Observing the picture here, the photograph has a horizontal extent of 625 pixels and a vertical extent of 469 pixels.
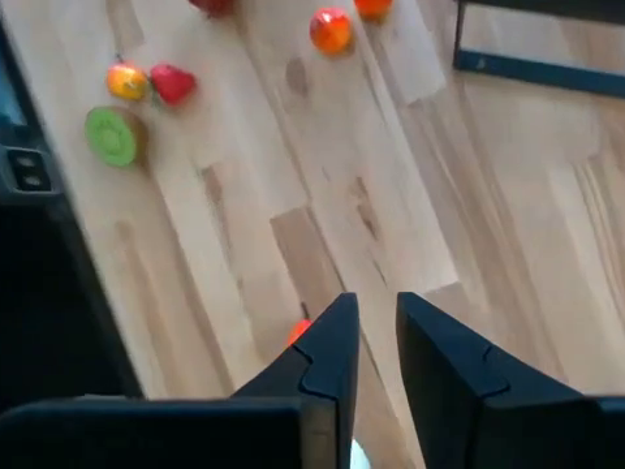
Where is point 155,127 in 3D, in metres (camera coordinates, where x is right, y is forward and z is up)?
(-0.141, 0.393, 0.097)

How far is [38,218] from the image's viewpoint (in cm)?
42.8

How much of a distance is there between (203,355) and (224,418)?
15.19 inches

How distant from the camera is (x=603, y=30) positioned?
0.282 metres

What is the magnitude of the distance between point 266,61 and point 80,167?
0.210 metres

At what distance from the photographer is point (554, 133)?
29.7 cm

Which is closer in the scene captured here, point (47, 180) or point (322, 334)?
point (322, 334)

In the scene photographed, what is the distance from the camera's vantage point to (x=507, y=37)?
30.1 centimetres

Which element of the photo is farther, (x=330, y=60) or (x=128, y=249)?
(x=128, y=249)

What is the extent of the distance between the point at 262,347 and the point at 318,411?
1.140 ft

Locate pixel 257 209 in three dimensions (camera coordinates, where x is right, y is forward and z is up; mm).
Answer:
(-47, 370, 22)

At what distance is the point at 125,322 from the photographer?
1.376 ft

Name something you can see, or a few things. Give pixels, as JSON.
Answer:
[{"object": "orange fruit", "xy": [297, 331]}]

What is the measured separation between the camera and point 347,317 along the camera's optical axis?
8.8 centimetres

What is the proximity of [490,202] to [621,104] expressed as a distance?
0.112 meters

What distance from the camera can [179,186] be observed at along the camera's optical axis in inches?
15.38

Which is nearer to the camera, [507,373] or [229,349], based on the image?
[507,373]

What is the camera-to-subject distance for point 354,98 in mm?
338
